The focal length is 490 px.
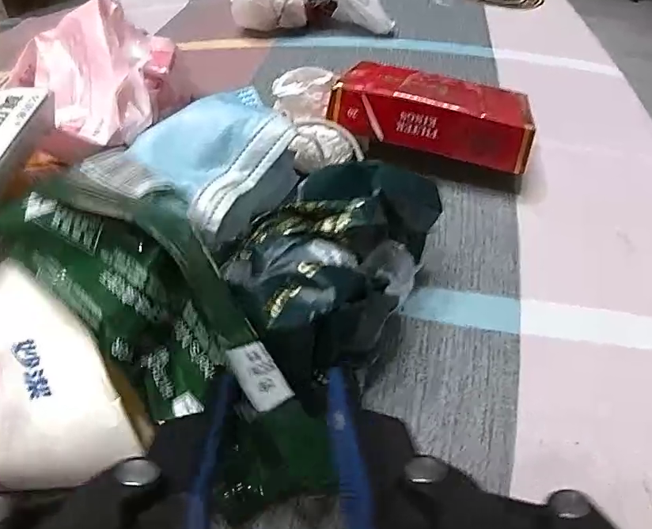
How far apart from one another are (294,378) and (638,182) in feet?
0.640

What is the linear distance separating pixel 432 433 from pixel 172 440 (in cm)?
8.5

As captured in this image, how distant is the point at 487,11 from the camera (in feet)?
1.117

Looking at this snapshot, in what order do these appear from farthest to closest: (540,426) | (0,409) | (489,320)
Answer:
(489,320) > (540,426) > (0,409)

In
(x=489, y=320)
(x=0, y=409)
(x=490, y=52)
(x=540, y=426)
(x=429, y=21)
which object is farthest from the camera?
(x=429, y=21)

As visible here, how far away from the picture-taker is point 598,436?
0.134 m

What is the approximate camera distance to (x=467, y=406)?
0.482ft

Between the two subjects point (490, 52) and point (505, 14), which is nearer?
point (490, 52)

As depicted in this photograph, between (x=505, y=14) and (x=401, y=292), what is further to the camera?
(x=505, y=14)

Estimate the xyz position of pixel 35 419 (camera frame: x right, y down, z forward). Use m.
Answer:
(-0.081, 0.044, 0.114)

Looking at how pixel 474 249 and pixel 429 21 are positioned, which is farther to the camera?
pixel 429 21

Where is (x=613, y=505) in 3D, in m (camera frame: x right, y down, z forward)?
(0.091, 0.074, 0.118)

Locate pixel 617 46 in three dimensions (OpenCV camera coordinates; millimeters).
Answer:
(886, -638, 1161)

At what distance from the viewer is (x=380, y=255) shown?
0.467 ft

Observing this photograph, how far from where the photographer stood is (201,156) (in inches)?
6.70

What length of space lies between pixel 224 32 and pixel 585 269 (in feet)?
1.030

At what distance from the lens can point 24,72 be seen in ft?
0.715

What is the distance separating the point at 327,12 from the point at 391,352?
0.887 ft

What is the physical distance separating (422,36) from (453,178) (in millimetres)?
155

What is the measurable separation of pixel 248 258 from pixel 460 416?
8.2 cm

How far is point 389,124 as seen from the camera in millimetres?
199

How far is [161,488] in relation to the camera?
0.241 feet

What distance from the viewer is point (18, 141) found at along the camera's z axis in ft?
0.462
